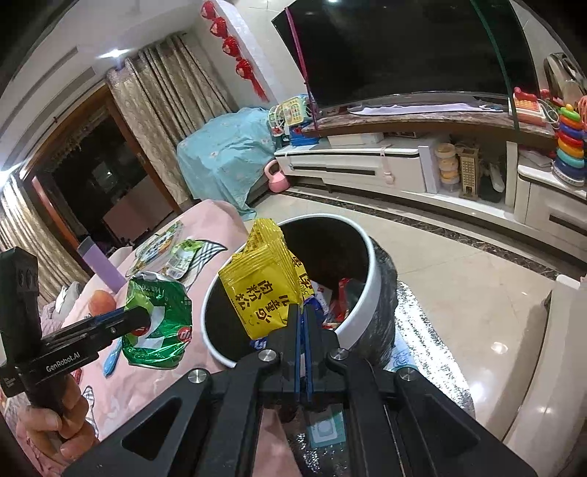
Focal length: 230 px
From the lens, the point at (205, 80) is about 187.7 cm away.
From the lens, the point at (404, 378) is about 6.4 cm away.
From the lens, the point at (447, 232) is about 77.7 cm away.
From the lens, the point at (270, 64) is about 134.1 cm away.
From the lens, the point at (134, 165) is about 278.4 cm away.
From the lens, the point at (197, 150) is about 174.5 cm away.
